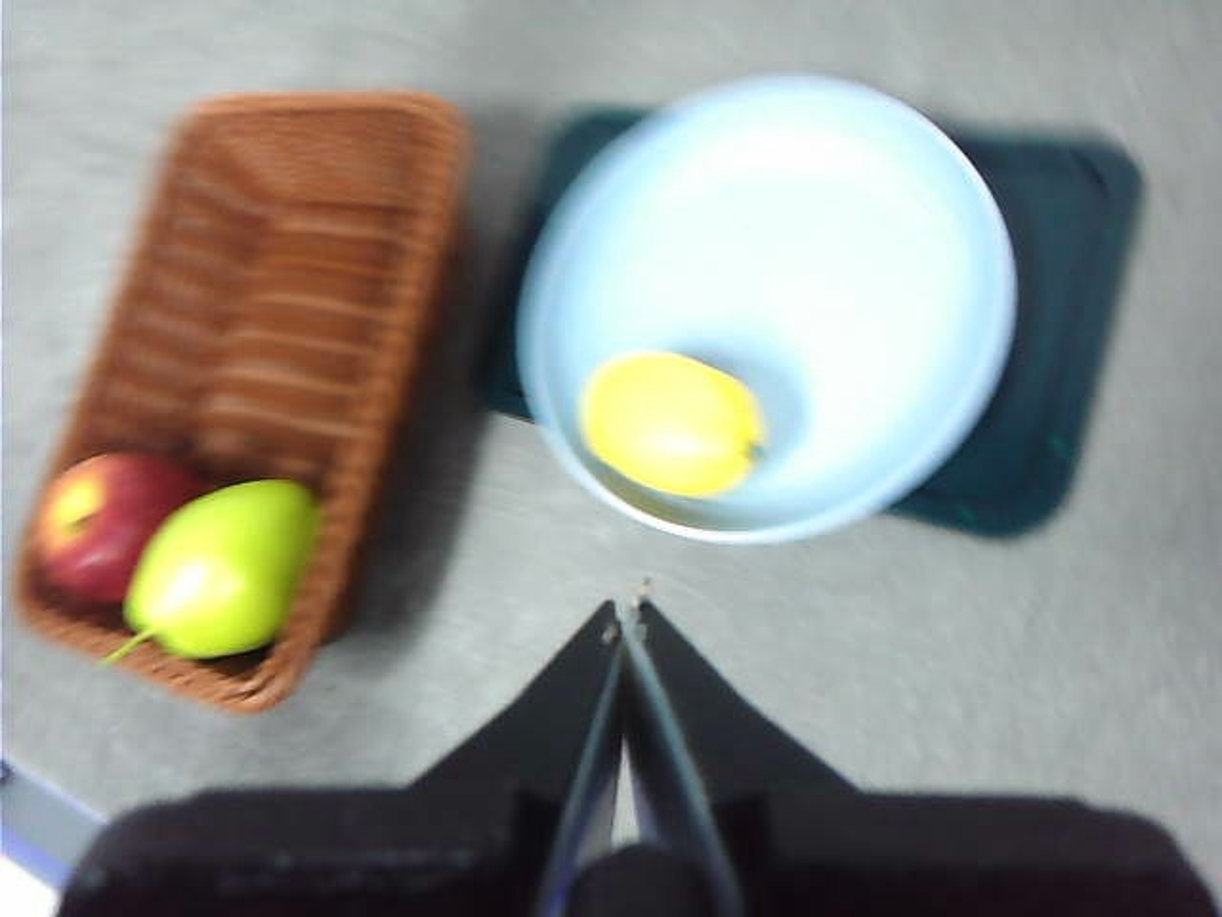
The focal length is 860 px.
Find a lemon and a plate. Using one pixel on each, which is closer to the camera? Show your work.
Lemon: at (674, 425), depth ≈ 31.9 cm
Plate: at (841, 232), depth ≈ 36.7 cm
Depths: 31.9 < 36.7
Answer: lemon
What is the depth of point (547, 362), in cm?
38.1
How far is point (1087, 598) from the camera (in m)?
0.309
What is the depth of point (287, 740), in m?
0.419
